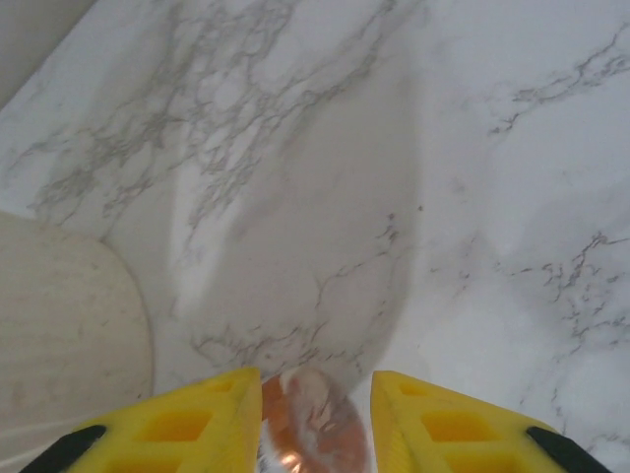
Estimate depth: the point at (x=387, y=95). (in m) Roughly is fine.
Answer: 0.22 m
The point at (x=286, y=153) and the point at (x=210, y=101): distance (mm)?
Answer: 81 mm
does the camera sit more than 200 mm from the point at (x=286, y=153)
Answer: yes
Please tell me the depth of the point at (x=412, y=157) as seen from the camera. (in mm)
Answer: 207 mm
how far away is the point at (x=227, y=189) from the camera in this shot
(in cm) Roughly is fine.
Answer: 25 cm
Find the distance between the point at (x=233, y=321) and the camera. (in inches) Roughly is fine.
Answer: 9 in
